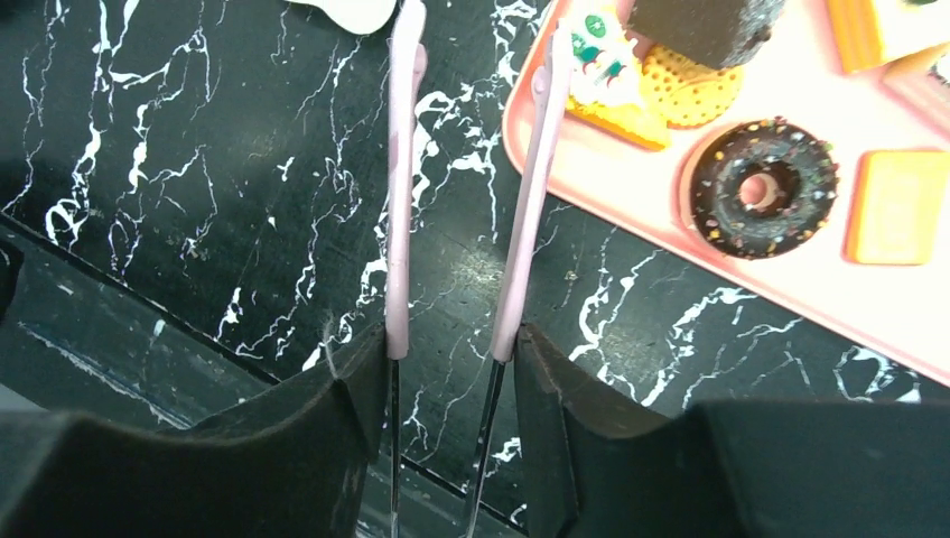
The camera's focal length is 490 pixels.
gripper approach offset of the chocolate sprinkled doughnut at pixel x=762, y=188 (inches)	4
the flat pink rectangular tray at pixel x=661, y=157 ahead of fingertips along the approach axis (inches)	5
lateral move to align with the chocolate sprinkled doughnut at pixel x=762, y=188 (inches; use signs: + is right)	6
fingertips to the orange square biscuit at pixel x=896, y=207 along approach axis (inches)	4
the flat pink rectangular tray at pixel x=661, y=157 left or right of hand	right
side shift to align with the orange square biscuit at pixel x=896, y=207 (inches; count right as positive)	9
